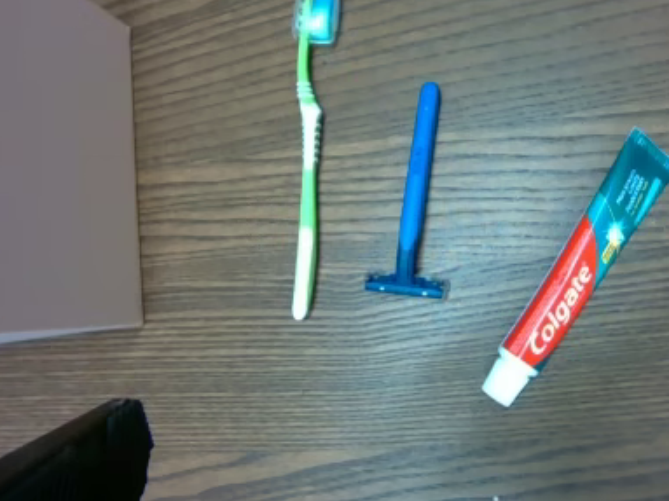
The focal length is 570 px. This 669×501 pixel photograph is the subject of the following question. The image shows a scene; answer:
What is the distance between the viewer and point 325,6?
315 millimetres

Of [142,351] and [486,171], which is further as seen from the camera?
[142,351]

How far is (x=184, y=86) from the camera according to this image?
351mm

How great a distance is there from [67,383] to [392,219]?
21.3cm

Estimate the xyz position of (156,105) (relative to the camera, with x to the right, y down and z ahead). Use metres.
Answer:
(-0.106, -0.088, 0.356)

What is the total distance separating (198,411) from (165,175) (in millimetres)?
137

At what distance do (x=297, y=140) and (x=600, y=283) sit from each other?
7.10 inches

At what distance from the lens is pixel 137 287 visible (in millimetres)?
343

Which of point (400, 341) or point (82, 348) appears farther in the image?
point (82, 348)

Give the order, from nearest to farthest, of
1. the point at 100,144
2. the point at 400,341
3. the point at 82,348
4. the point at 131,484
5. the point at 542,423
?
the point at 131,484 → the point at 542,423 → the point at 400,341 → the point at 100,144 → the point at 82,348

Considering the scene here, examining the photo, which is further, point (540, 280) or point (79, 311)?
point (79, 311)

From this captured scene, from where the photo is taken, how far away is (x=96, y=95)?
1.078ft

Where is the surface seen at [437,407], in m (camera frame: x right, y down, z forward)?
(0.053, 0.080, 0.287)

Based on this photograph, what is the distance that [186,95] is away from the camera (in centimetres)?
35.0

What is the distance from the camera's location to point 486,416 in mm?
279

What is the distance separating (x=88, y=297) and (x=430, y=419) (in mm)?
183

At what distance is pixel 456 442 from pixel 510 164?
5.68 inches

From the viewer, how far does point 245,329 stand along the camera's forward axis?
0.323 metres

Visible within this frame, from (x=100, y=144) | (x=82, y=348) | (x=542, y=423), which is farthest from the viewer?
(x=82, y=348)

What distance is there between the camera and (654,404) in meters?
0.255

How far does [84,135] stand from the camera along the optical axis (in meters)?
0.315

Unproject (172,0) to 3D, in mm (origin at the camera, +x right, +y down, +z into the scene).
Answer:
(-100, -155, 360)

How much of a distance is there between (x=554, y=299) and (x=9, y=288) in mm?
240
